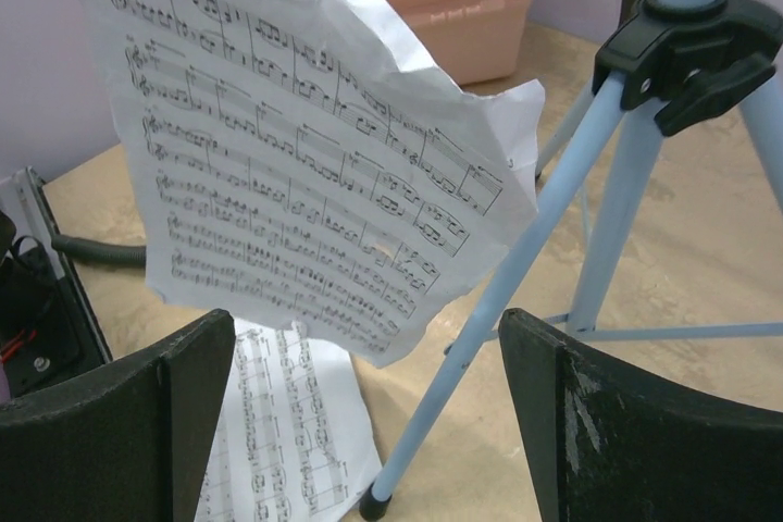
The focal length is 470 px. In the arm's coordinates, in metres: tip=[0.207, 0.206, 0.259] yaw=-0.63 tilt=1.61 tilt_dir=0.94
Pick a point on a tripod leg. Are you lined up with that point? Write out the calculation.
Tripod leg: at (605, 114)
Spot straight below the gripper: (431, 513)
Error right in the image: about 0.095 m
Error up in the image: about 0.078 m
Image right, in the arm's axes = (cos(yaw), sin(yaw)) = (cos(-0.63), sin(-0.63)) = (0.808, -0.589)
Image up, in the arm's axes = (-sin(yaw), cos(yaw)) = (0.589, 0.808)
Move = error right * image right + error up * image up = 0.095 * (0.808, -0.589) + 0.078 * (0.589, 0.808) = (0.123, 0.007) m
Target = tip + move = (0.207, 0.206) + (0.123, 0.007) = (0.330, 0.213) m
Distance to move = sqrt(0.123^2 + 0.007^2) = 0.123 m
Lined up (within 0.02 m)? 0.123 >= 0.02, so no
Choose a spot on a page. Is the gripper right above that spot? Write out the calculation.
Page: at (294, 457)
Spot straight below the gripper: (431, 513)
Error right in the image: about -0.103 m
Error up in the image: about 0.043 m
Image right, in the arm's axes = (cos(yaw), sin(yaw)) = (cos(-0.63), sin(-0.63)) = (0.808, -0.589)
Image up, in the arm's axes = (-sin(yaw), cos(yaw)) = (0.589, 0.808)
Move = error right * image right + error up * image up = -0.103 * (0.808, -0.589) + 0.043 * (0.589, 0.808) = (-0.058, 0.095) m
Target = tip + move = (0.207, 0.206) + (-0.058, 0.095) = (0.149, 0.301) m
Distance to move = sqrt((-0.058)^2 + 0.095^2) = 0.111 m
Lined up (within 0.02 m)? 0.111 >= 0.02, so no
